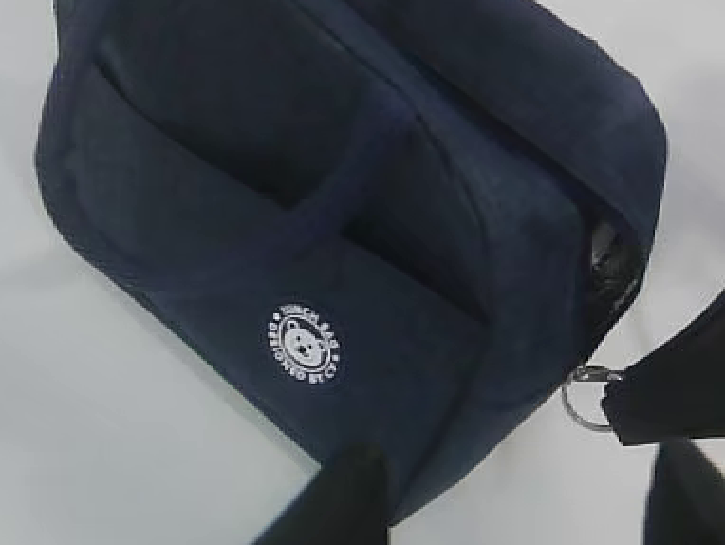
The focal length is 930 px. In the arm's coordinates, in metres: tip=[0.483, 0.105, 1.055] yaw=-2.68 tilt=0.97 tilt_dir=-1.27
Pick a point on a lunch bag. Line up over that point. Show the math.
Lunch bag: pixel (331, 158)
Spot straight below the gripper: below the picture
Offset right in the picture ≈ -0.030 m
Offset up in the picture ≈ 0.152 m
Picture right, in the arm's axes = (cos(yaw), sin(yaw)) = (cos(-2.68), sin(-2.68)) = (-0.895, -0.445)
Picture up, in the arm's axes = (-sin(yaw), cos(yaw)) = (0.445, -0.895)
Move = offset right × picture right + offset up × picture up = -0.030 × (-0.895, -0.445) + 0.152 × (0.445, -0.895) = (0.094, -0.123) m
Goal = tip + move = (0.483, 0.105) + (0.094, -0.123) = (0.577, -0.018) m
Length of the move = √(0.094² + (-0.123)²) = 0.155 m
Lined up to begin with (within 0.02 m)? 0.155 ≥ 0.02, so no
